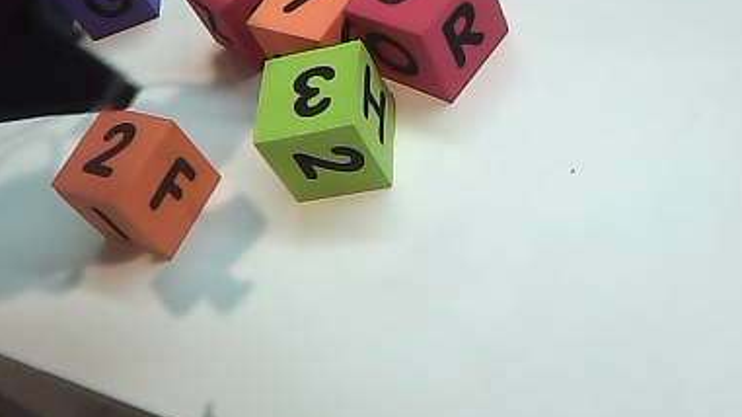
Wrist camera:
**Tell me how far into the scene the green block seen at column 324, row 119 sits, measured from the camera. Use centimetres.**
About 39 centimetres.

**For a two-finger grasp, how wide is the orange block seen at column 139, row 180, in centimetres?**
About 7 centimetres.

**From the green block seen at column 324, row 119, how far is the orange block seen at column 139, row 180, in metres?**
About 0.09 metres.

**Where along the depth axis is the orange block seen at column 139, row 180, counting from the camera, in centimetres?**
About 41 centimetres.

